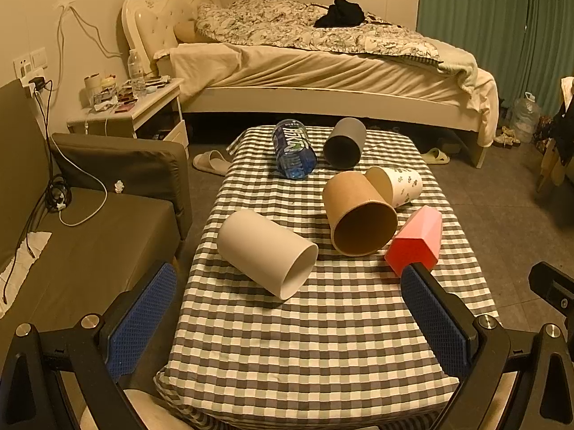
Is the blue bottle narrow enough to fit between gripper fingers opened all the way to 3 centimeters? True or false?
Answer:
false
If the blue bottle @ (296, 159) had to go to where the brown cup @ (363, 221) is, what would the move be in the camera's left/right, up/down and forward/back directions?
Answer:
8.9 centimeters to the right, 9.4 centimeters down, 9.2 centimeters back
